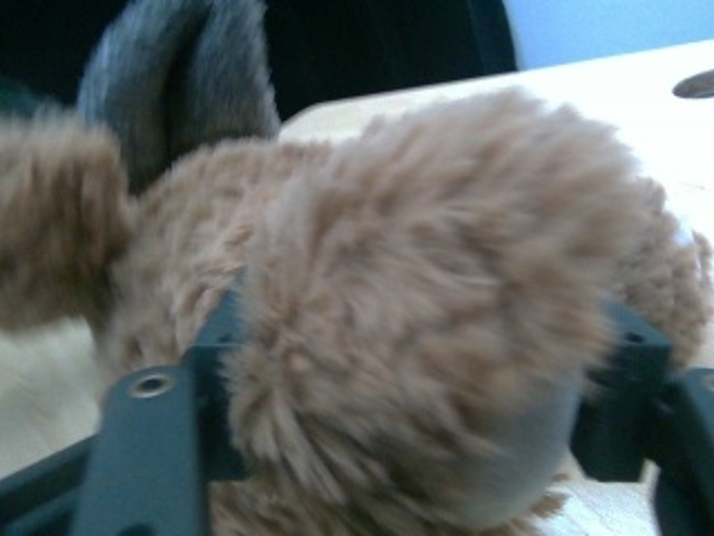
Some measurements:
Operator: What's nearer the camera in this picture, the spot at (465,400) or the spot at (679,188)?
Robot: spot at (465,400)
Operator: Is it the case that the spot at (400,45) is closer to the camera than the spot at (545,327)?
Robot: no
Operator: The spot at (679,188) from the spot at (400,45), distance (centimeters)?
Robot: 132.3
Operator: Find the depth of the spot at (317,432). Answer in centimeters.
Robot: 6.3
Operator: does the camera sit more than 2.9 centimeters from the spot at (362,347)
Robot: yes
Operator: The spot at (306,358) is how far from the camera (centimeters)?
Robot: 6.4
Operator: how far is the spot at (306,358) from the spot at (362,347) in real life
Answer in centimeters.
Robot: 0.8
